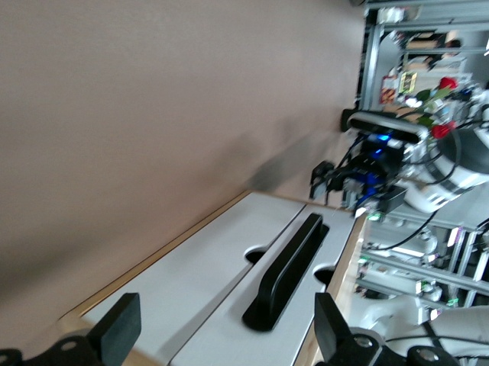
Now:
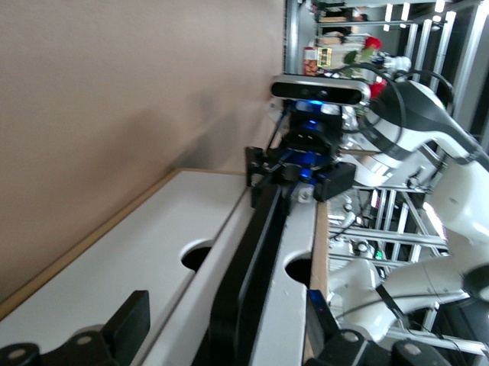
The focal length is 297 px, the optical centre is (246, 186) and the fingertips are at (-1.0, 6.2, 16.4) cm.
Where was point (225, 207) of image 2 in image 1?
[282, 223]
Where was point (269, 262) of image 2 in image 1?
[302, 267]
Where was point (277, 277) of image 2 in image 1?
[306, 277]
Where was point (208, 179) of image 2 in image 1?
[272, 200]
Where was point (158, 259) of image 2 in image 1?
[229, 252]
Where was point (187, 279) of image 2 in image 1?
[248, 267]
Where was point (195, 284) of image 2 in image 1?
[252, 271]
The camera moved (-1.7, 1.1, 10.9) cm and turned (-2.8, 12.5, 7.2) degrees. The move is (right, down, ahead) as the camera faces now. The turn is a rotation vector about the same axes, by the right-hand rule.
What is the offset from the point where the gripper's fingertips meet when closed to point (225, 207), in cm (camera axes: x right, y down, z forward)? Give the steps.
Match in image 1: (282, 223)
Lens distortion: small
Without the rotation = (282, 223) rotated by (2.8, -12.5, -7.2) degrees = (220, 208)
Parallax in x = 220 - 225 = -5 px, too small to triangulate
Depth by eye: about 30.7 cm
Right of the camera = (x - centre x) * depth / focal length = (225 - 246) * 30.7 / 297 = -2.2 cm
Down from the camera = (y - centre y) * depth / focal length = (207 - 186) * 30.7 / 297 = 2.2 cm
Offset = (right, down, depth) - fingertips = (-2.2, 2.2, 30.7) - (-1.0, 6.2, 16.4) = (-1.2, -4.0, 14.3) cm
Between the fingers? no
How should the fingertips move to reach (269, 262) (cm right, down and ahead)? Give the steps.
Match in image 1: (302, 267)
Lens distortion: small
Without the rotation = (302, 267) rotated by (2.8, -12.5, -7.2) degrees = (245, 247)
Parallax in x = 245 - 269 = -24 px
Pixels from centre = 245 - 246 = -1 px
Depth = (focal length * move right - pixels from centre * move ahead) / parallax = (297 * (-1.7) - (-1) * 10.9) / (-24) = (-504.9 - (-10.9)) / (-24) = -494 / (-24) = 20.6 cm
Right of the camera = (x - centre x) * depth / focal length = (269 - 246) * 20.6 / 297 = 1.6 cm
Down from the camera = (y - centre y) * depth / focal length = (262 - 186) * 20.6 / 297 = 5.3 cm
Offset = (right, down, depth) - fingertips = (1.6, 5.3, 20.6) - (-1.0, 6.2, 16.4) = (2.6, -0.9, 4.2) cm
Between the fingers? no
